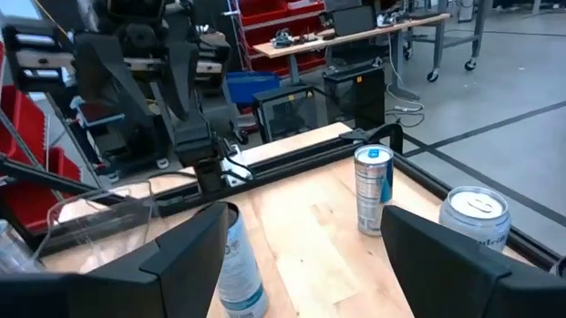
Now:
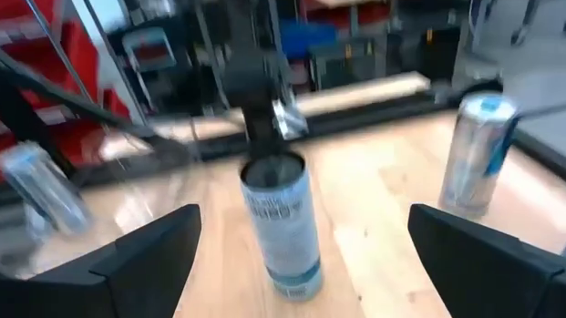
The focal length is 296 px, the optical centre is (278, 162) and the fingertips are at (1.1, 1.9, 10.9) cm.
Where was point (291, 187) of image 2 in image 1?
[229, 230]
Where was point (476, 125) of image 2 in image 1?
[366, 167]
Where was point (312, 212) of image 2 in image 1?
[250, 249]
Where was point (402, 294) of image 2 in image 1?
[330, 305]
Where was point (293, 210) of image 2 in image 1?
[232, 248]
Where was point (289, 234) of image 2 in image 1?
[232, 267]
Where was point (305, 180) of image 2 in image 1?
[240, 225]
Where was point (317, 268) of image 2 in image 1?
[260, 293]
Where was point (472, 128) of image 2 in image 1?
[365, 169]
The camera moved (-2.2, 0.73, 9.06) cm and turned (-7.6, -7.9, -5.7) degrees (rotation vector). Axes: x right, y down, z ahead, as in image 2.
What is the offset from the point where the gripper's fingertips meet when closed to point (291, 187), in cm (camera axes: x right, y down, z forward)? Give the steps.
Same point in image 1: (229, 230)
Lens distortion: small
With the camera's turn undone = (229, 230) rotated by (7.6, 7.9, 5.7) degrees = (266, 186)
Shift in x = 266 - 291 = -25 px
Pixels from centre = 266 - 278 = -12 px
Depth = (focal length × move right - pixels from centre × move ahead) / shift = (296 × (-2.2) - (-12) × 9.06) / (-25) = (-651.2 - (-108.72)) / (-25) = -542.48 / (-25) = 21.7 cm
Right of the camera = (x - centre x) × depth / focal length = (291 - 278) × 21.7 / 296 = 1.0 cm
Down from the camera = (y - centre y) × depth / focal length = (187 - 162) × 21.7 / 296 = 1.8 cm
Offset = (right, down, depth) - fingertips = (1.0, 1.8, 21.7) - (1.1, 1.9, 10.9) = (-0.1, -0.1, 10.8) cm
Between the fingers? no
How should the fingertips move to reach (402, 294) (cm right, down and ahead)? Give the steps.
Same point in image 1: (330, 305)
Lens distortion: small
With the camera's turn undone = (330, 305) rotated by (7.6, 7.9, 5.7) degrees = (357, 269)
Shift in x = 357 - 402 = -45 px
Pixels from centre = 357 - 278 = 79 px
Depth = (focal length × move right - pixels from centre × move ahead) / shift = (296 × (-2.2) - 79 × 9.06) / (-45) = (-651.2 - 715.74) / (-45) = -1366.94 / (-45) = 30.4 cm
Right of the camera ≈ 12.8 cm
Down from the camera ≈ 13.7 cm
Offset = (right, down, depth) - fingertips = (12.8, 13.7, 30.4) - (1.1, 1.9, 10.9) = (11.7, 11.8, 19.5) cm
Between the fingers? no
